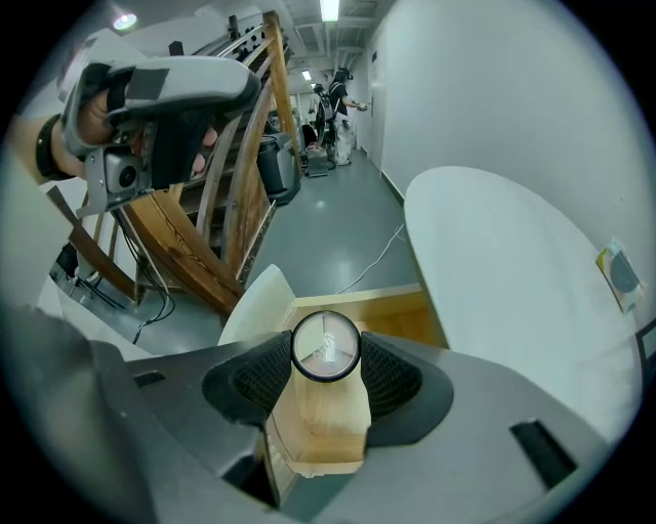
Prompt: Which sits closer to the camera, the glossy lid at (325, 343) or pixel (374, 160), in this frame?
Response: The glossy lid at (325, 343) is closer to the camera.

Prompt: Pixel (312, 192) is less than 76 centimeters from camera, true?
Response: no

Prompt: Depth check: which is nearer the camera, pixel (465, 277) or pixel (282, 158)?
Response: The closer one is pixel (465, 277).

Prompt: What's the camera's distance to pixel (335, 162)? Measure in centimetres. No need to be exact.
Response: Roughly 244 centimeters.

